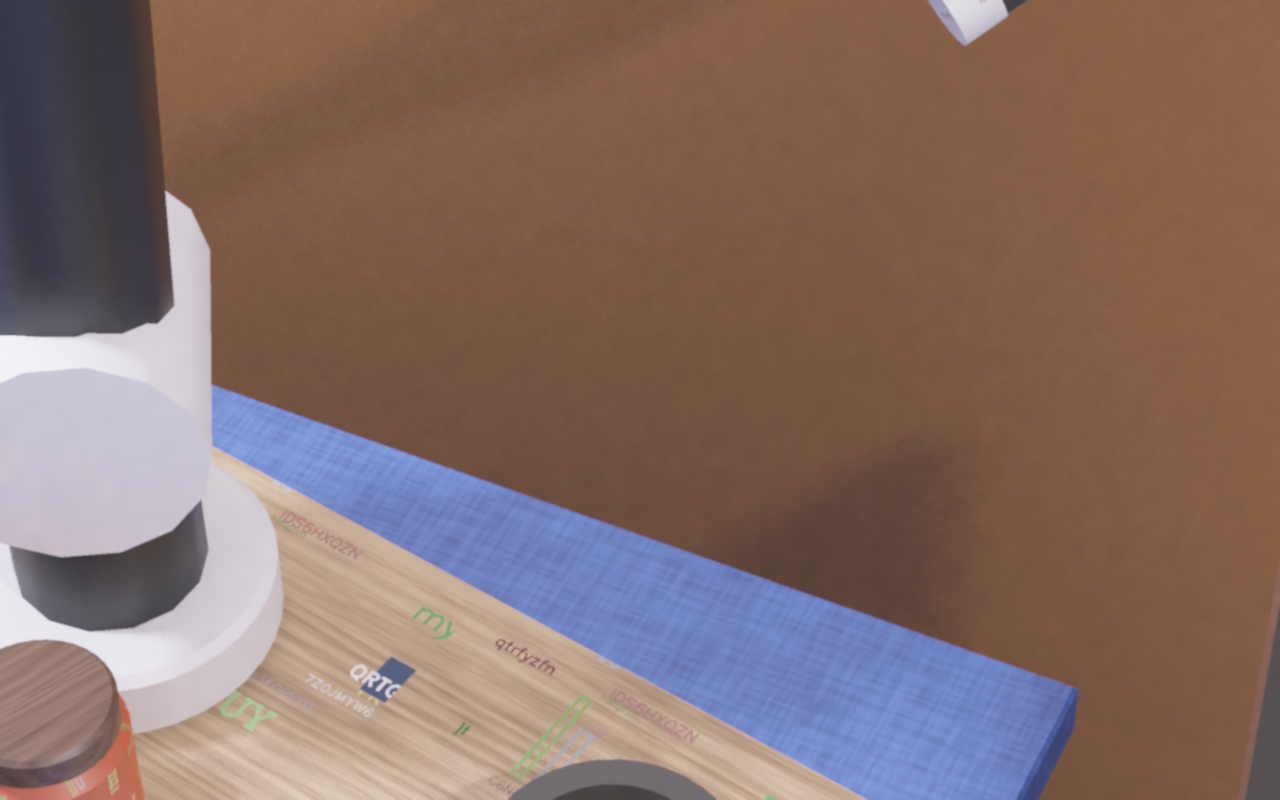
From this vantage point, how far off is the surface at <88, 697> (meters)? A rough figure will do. About 1.3 m.
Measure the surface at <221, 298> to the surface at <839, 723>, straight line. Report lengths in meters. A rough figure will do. roughly 0.7 m
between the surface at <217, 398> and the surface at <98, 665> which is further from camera Farther: the surface at <217, 398>
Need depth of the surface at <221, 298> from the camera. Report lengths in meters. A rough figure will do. The camera is 2.0 m from the surface at <221, 298>.
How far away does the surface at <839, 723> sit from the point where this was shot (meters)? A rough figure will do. It's about 1.4 m away.
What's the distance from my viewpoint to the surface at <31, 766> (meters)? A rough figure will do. Its depth is about 1.3 m.
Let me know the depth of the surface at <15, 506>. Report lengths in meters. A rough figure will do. About 1.3 m.
